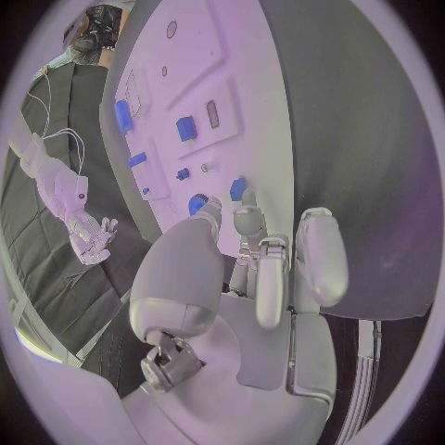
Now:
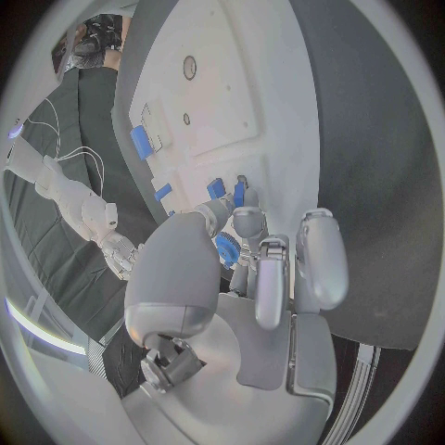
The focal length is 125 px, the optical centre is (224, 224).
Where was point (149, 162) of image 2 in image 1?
[128, 138]
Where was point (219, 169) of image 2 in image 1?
[189, 108]
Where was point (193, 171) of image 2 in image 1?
[166, 127]
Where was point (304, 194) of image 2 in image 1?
[272, 103]
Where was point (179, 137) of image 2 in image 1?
[157, 96]
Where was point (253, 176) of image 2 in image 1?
[220, 98]
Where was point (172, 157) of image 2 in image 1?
[149, 121]
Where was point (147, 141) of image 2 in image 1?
[129, 113]
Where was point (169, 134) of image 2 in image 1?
[148, 97]
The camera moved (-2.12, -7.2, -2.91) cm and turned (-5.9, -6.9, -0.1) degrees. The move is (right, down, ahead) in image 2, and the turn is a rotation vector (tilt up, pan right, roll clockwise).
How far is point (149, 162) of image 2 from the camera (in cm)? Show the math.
In image 1: (128, 138)
Lens distortion: too large to triangulate
Depth: about 28.9 cm
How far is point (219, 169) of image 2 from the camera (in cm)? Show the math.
In image 1: (189, 108)
Lens distortion: too large to triangulate
Depth: about 14.5 cm
